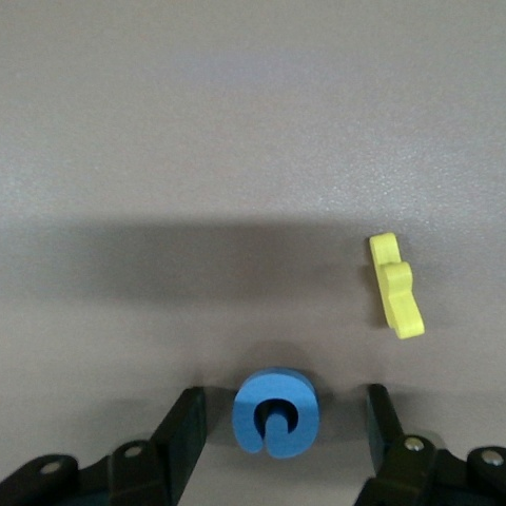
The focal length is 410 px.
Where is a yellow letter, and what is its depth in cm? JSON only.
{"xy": [396, 284], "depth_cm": 13.1}
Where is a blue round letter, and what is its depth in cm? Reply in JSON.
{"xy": [276, 411], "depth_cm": 14.5}
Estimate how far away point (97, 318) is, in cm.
14.8
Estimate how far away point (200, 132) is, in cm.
14.3
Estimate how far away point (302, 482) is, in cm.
15.4
